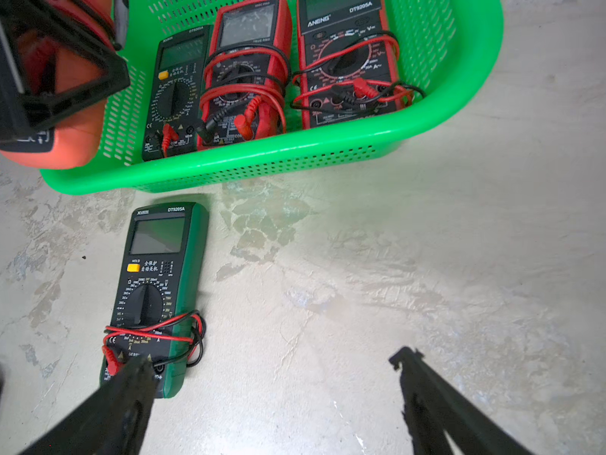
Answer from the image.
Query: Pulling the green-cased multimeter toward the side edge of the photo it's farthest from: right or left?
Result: right
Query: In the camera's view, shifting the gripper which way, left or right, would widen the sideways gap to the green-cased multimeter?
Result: right
